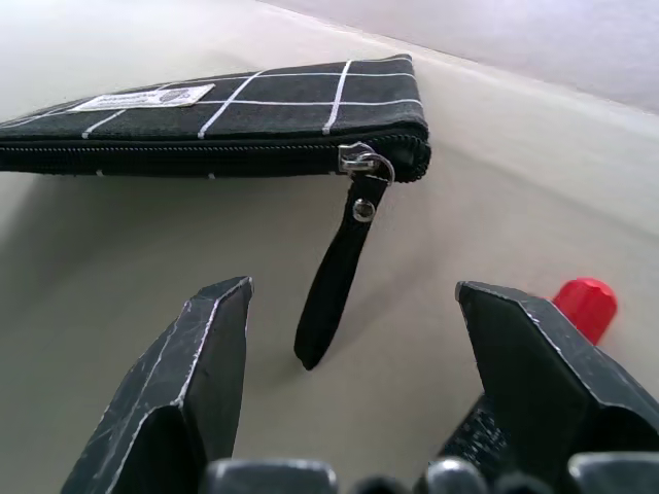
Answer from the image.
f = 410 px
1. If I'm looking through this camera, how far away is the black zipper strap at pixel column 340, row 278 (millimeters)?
124 mm
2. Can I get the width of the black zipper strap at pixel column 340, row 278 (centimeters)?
1.1 cm
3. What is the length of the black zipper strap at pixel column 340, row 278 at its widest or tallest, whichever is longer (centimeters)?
6.4 cm
